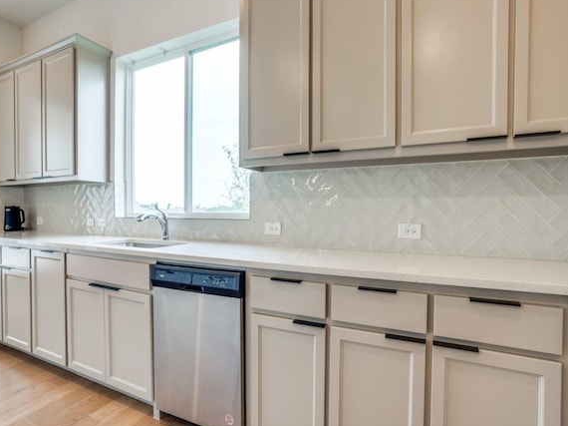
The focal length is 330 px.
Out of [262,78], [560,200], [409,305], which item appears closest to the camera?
[409,305]

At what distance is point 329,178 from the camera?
6.74 feet

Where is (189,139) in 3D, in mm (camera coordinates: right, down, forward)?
(-776, -608, 2676)

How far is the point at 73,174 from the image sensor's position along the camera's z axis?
2.72 meters

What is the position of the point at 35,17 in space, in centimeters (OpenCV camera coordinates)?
(-267, -210, 342)

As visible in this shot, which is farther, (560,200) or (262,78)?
(262,78)

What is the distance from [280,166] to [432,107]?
0.91 meters

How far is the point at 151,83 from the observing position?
9.50ft

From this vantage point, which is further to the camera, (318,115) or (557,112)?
(318,115)

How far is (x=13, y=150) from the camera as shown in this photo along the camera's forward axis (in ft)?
10.4

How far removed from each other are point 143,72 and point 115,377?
8.16 ft

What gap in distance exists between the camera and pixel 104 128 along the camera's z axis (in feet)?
9.52

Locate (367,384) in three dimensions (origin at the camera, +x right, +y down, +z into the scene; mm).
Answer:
(341, 706, 1384)

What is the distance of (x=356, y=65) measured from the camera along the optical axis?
1.65m

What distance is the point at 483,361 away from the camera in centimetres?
120

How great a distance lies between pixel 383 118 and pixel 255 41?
886 millimetres

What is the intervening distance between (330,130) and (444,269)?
0.86m

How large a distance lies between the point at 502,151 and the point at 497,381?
92 centimetres

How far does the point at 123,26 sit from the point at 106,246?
2.04 m

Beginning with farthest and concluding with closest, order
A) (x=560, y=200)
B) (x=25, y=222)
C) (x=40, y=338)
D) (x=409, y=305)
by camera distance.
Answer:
1. (x=25, y=222)
2. (x=40, y=338)
3. (x=560, y=200)
4. (x=409, y=305)

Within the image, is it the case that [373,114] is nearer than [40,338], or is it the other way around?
[373,114]

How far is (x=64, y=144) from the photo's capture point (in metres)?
2.77

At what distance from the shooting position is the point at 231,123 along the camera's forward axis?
2487 millimetres
